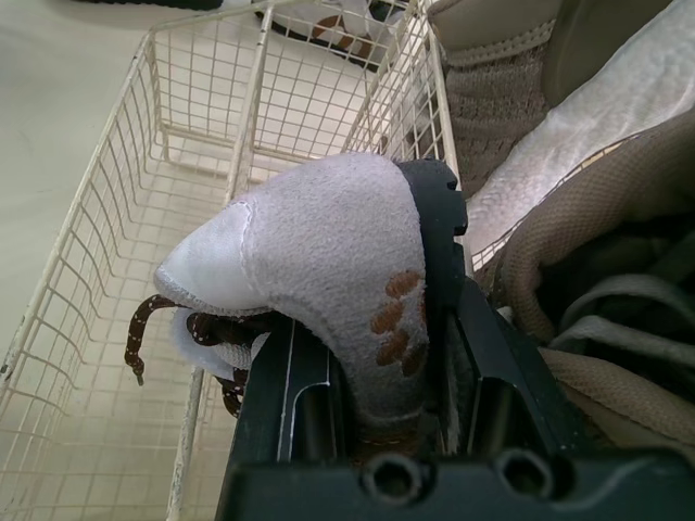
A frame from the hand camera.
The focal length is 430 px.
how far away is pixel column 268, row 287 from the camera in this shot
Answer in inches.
About 2.4 in from the camera.
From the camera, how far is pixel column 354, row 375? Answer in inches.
The camera is 2.6 in from pixel column 354, row 375.
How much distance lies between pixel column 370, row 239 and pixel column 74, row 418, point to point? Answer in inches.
It comes to 9.8 in.
